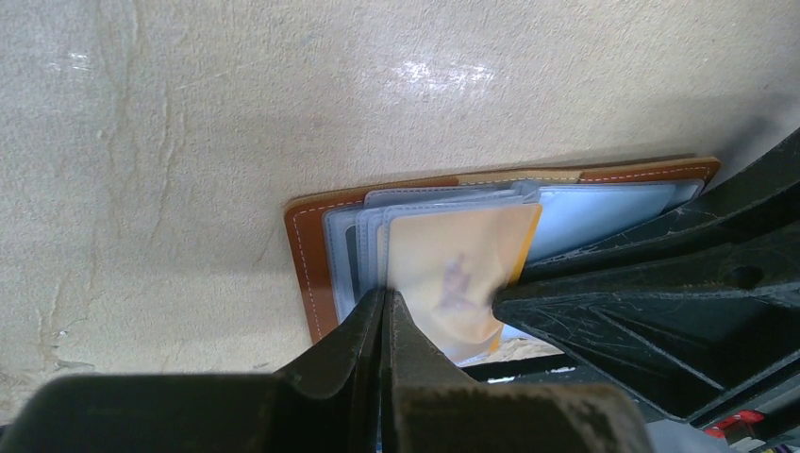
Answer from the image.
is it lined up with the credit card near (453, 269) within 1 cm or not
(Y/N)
N

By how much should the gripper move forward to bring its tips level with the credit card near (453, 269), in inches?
Something like 0.3 in.

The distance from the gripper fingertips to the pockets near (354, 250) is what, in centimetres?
Roughly 2.5 cm.

